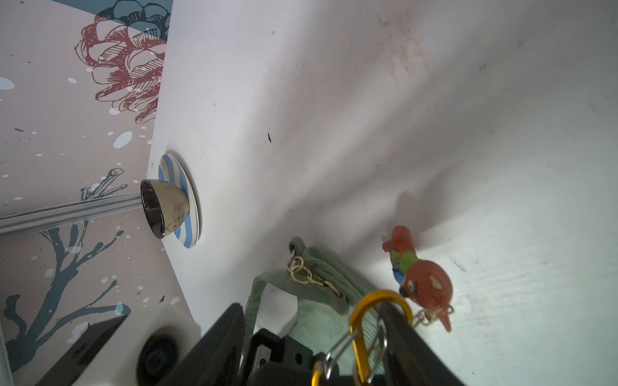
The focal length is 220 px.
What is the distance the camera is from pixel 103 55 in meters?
0.390

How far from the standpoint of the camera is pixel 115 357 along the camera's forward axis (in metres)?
0.078

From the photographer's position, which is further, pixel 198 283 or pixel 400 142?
pixel 198 283

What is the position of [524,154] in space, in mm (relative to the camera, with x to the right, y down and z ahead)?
(123, -19, 124)

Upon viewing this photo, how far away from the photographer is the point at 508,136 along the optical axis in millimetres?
127

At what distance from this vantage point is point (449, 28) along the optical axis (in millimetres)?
134

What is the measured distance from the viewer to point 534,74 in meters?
0.116

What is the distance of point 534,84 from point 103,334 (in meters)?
0.233

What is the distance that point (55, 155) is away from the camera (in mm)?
495

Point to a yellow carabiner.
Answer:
(364, 329)

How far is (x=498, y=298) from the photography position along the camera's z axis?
14.7cm

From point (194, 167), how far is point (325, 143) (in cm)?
31.2

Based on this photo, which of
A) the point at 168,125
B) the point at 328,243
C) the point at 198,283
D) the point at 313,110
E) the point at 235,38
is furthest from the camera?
the point at 198,283

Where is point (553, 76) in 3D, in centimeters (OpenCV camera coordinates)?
(12.6, -5.5, 11.2)

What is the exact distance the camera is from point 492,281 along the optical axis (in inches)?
5.78

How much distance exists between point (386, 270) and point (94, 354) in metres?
0.189

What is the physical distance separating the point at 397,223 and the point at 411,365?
0.408 feet

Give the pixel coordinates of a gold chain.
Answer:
[307, 276]

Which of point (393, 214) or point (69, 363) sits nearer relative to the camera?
point (69, 363)
